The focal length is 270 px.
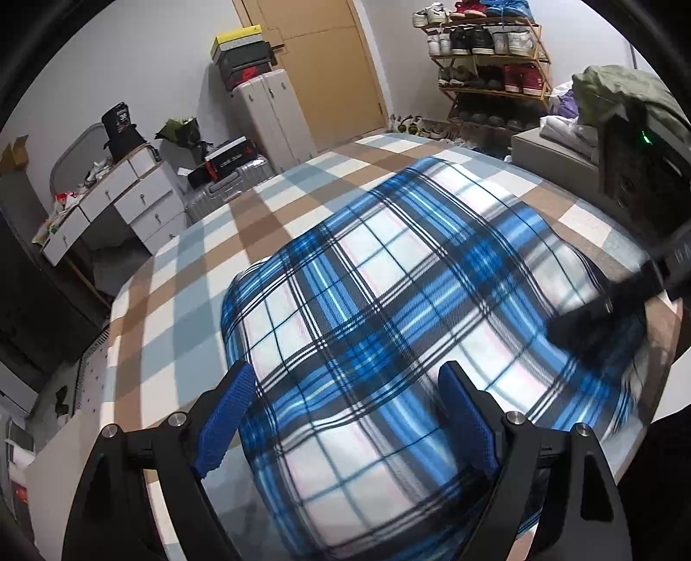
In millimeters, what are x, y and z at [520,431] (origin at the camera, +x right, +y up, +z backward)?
(54, -42, -63)

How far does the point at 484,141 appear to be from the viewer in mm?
1160

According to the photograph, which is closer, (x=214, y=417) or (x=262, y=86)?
(x=214, y=417)

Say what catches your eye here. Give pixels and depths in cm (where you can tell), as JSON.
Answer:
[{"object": "plaid garment", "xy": [402, 302]}, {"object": "checked bed", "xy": [182, 276], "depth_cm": 35.7}]

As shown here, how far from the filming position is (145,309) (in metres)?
0.336

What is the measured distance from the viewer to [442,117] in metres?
1.456

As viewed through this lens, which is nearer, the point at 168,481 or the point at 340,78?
the point at 168,481

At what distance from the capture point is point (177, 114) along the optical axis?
3.656 feet

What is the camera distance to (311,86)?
144.1cm

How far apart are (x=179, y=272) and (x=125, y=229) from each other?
4.228ft

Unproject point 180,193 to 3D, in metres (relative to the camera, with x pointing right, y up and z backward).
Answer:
(-0.880, 0.541, -1.147)

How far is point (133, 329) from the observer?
311mm

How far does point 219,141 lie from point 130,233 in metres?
0.798

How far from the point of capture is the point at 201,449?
6.5 centimetres

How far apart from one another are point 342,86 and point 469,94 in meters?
0.958

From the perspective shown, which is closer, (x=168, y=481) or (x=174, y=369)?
(x=168, y=481)

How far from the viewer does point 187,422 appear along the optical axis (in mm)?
72

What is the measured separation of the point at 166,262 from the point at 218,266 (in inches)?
6.88
